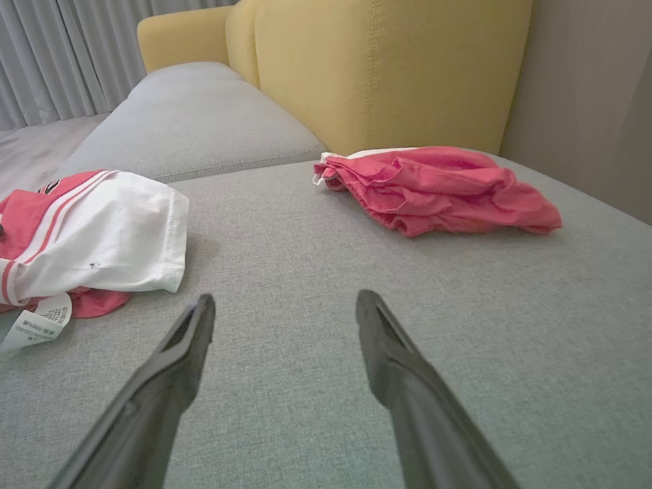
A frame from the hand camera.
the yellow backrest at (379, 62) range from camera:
0.589 m.
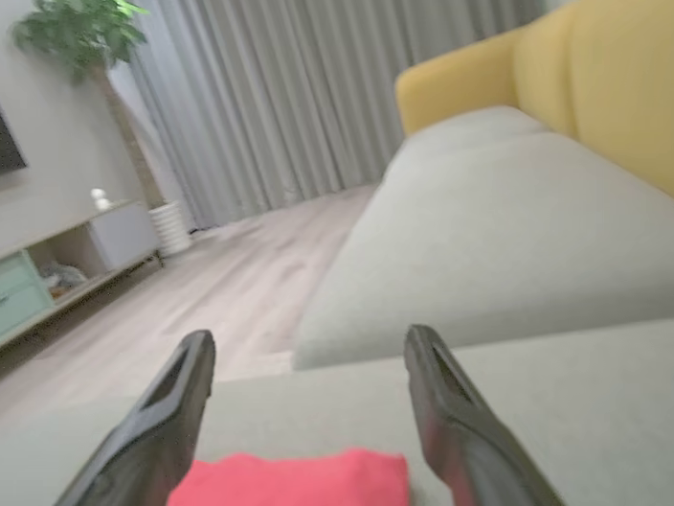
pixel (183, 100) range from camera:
3.846 m.
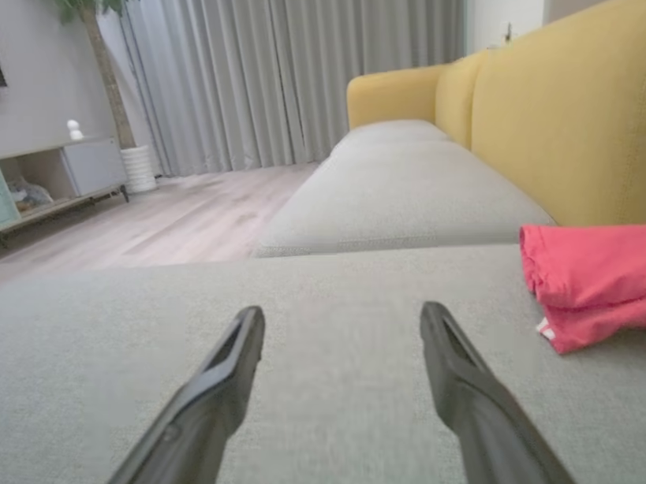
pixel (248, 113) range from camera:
3.783 m.
